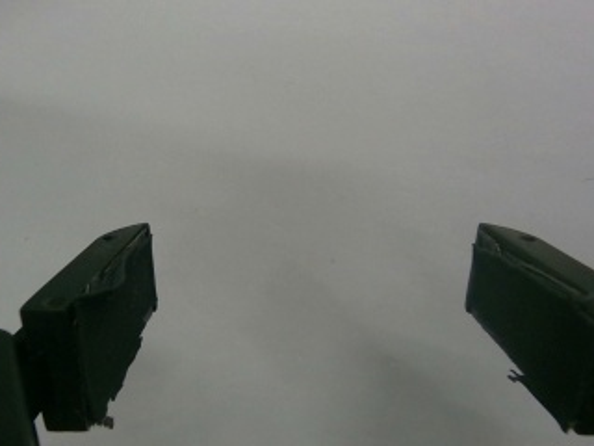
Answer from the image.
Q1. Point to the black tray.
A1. The camera can't see the black tray from here.

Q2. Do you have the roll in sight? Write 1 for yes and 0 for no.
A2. 0

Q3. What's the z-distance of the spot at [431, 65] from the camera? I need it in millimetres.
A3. Roughly 215 mm from the viewpoint.

